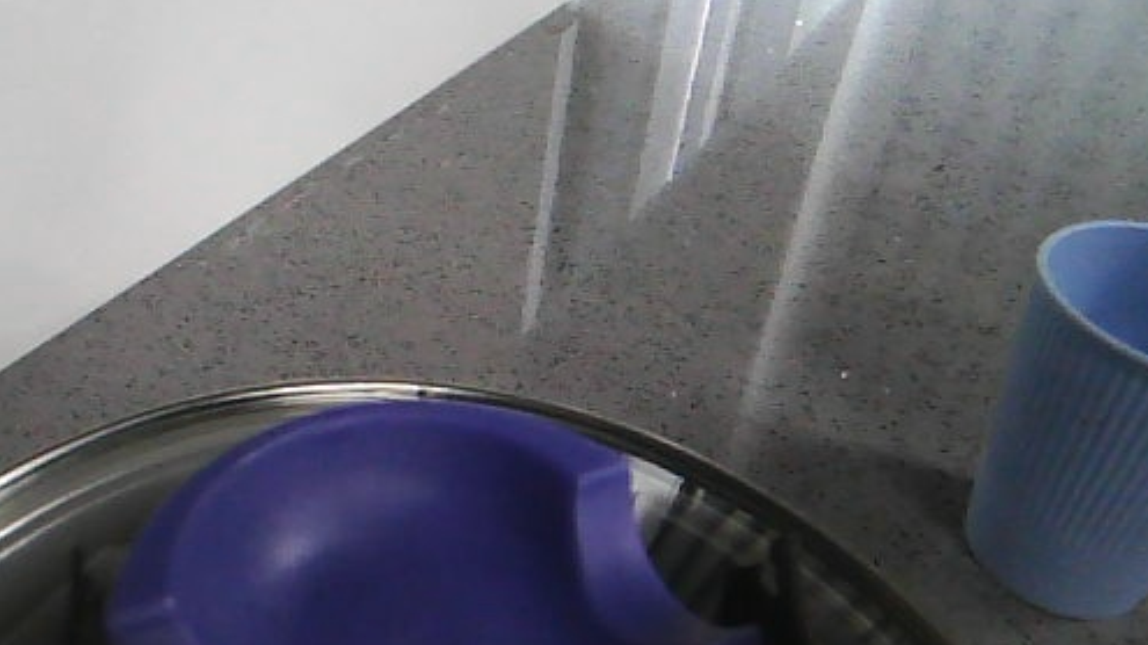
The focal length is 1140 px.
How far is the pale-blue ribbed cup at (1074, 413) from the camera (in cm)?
35.8
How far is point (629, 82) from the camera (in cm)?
65.9
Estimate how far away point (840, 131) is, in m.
0.633
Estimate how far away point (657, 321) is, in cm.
48.3
